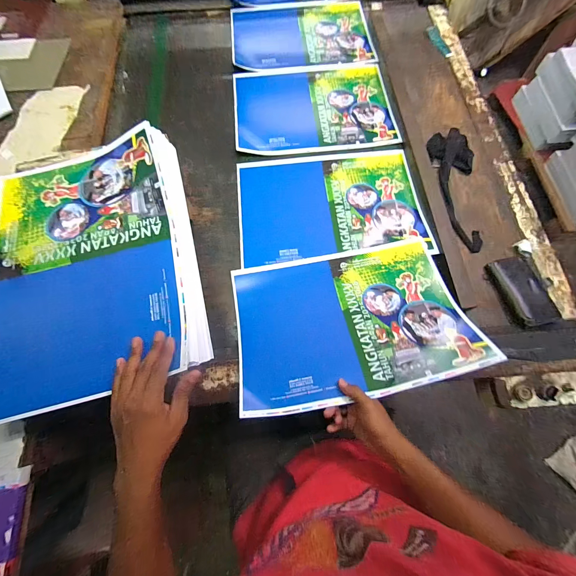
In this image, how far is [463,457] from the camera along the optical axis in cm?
120.3

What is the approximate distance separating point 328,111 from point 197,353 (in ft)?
2.496

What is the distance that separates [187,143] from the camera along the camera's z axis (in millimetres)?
768

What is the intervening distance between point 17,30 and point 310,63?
86.1cm

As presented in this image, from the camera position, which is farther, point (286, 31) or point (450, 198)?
point (286, 31)

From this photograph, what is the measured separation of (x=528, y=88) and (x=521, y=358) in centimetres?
195.8

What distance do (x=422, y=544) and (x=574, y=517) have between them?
4.654 ft

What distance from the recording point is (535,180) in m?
1.680

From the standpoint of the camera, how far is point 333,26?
92.5 centimetres

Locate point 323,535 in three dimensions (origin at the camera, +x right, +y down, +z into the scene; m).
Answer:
(0.043, 0.302, 0.337)

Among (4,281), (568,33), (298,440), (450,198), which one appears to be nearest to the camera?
(4,281)

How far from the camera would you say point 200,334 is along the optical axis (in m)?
0.430

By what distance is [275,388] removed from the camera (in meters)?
0.502

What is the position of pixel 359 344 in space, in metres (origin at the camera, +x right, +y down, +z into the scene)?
(0.136, 0.109, 0.531)

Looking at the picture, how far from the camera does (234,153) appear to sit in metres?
0.748

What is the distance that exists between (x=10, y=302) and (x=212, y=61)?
88.5cm

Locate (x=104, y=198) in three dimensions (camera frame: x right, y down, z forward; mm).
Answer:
(-334, -163, 505)

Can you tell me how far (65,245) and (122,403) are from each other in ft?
1.002

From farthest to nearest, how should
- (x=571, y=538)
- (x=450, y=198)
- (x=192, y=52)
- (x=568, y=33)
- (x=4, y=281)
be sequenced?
(x=568, y=33) → (x=571, y=538) → (x=192, y=52) → (x=450, y=198) → (x=4, y=281)

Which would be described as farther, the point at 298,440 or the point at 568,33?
the point at 568,33

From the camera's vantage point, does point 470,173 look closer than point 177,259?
No

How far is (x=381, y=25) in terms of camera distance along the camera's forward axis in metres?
0.861

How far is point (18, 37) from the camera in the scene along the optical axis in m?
0.801
